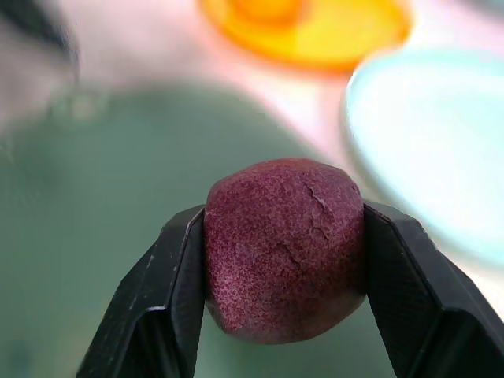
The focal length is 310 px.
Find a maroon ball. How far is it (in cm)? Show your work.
Position in the image: (284, 220)
Edge pixels: (282, 159), (287, 342)
Apparent span = sqrt((287 - 282)**2 + (342 - 159)**2) = 183 px
Physical span ~ 4.8 cm
Depth = focal length * physical span / apparent span = 310 * 4.8 / 183 = 8.1 cm
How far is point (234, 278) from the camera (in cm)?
7.7
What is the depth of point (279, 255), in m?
0.07
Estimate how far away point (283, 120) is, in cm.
20.9
